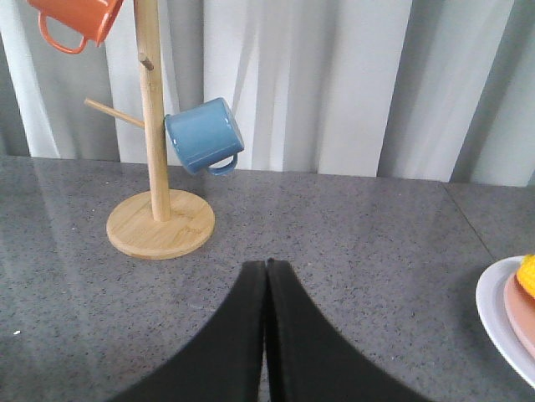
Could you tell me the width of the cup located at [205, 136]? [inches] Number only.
2.9

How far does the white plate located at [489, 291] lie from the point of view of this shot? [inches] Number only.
16.9

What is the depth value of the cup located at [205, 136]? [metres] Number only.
0.445

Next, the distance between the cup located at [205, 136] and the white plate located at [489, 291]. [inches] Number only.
13.3

